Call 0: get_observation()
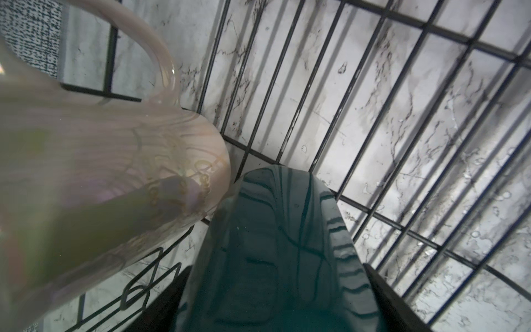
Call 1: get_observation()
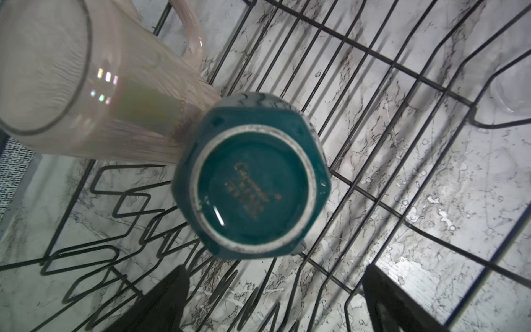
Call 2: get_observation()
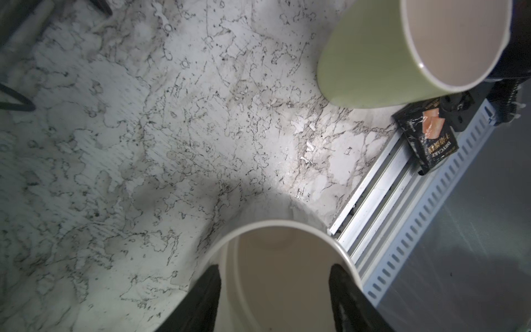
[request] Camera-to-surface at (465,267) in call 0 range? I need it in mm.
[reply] 144
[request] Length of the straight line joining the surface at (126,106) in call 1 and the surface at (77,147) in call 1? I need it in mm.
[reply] 28
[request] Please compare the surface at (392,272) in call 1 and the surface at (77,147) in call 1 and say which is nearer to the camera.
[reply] surface at (77,147) in call 1
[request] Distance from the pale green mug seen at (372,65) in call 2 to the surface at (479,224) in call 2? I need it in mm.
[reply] 350
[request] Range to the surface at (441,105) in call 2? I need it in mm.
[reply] 208
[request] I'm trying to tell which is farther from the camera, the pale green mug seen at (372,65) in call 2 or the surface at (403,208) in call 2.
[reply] surface at (403,208) in call 2
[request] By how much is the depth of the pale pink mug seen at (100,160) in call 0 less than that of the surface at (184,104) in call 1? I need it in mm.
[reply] 56
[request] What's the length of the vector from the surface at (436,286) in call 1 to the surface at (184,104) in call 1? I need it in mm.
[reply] 271
